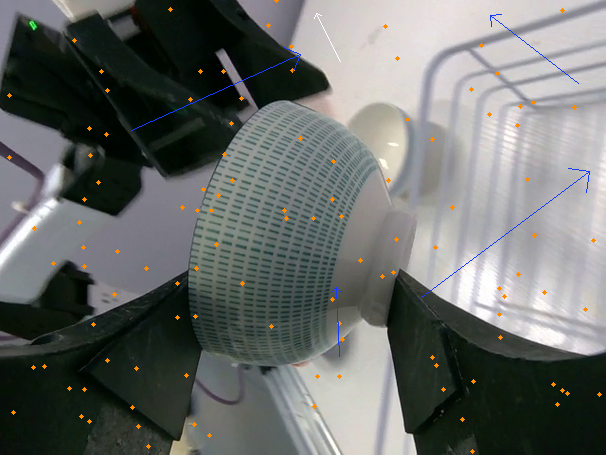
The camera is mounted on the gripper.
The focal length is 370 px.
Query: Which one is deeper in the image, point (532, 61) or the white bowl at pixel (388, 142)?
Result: white bowl at pixel (388, 142)
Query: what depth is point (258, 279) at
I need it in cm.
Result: 11.4
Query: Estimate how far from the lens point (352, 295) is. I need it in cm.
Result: 13.0
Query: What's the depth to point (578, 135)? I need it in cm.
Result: 31.3
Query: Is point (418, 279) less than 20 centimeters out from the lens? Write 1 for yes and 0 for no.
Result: 0
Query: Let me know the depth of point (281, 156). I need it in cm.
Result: 12.2
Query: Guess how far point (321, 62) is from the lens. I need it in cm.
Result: 64.3
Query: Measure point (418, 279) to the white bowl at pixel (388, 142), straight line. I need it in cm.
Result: 17.0
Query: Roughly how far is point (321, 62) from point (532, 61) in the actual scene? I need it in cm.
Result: 37.4
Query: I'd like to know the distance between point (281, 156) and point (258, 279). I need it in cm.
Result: 4.1
